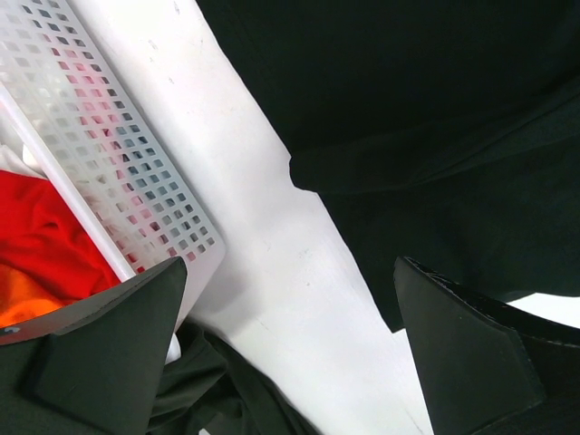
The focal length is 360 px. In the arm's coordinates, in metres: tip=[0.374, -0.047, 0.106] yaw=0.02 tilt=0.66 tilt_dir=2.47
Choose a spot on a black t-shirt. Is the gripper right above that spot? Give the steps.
Black t-shirt: pixel (435, 136)
Spot straight below the gripper: (361, 194)
Gap right in the picture: about 0.036 m
Gap up in the picture: about 0.040 m
Picture right, in the arm's axes = (cos(yaw), sin(yaw)) = (cos(0.02), sin(0.02)) = (1.000, 0.020)
Picture up, in the arm's axes = (-sin(yaw), cos(yaw)) = (-0.020, 1.000)
Move = gap right * picture right + gap up * picture up = 0.036 * (1.000, 0.020) + 0.040 * (-0.020, 1.000) = (0.035, 0.041) m
Target = tip + move = (0.374, -0.047) + (0.035, 0.041) = (0.409, -0.006) m
Distance to move = sqrt(0.035^2 + 0.041^2) = 0.054 m
Lined up (within 0.02 m)? 0.054 >= 0.02, so no
